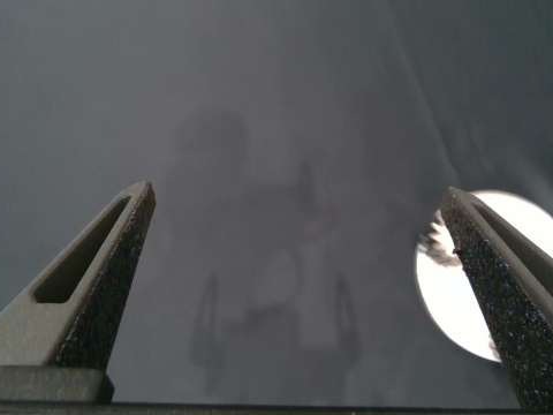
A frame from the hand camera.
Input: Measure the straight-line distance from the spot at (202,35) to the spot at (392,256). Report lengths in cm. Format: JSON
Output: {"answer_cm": 27.4}
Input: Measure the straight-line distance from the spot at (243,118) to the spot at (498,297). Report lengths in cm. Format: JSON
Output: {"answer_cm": 28.2}
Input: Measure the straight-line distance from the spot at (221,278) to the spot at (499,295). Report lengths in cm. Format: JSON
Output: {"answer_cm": 23.9}
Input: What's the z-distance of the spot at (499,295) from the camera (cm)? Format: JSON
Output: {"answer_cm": 9.5}
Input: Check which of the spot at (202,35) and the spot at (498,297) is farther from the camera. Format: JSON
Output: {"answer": "spot at (202,35)"}
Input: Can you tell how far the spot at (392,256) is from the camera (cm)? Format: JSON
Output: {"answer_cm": 31.7}
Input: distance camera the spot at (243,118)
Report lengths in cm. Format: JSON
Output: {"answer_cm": 34.3}
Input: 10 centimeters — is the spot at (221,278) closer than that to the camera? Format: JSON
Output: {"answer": false}
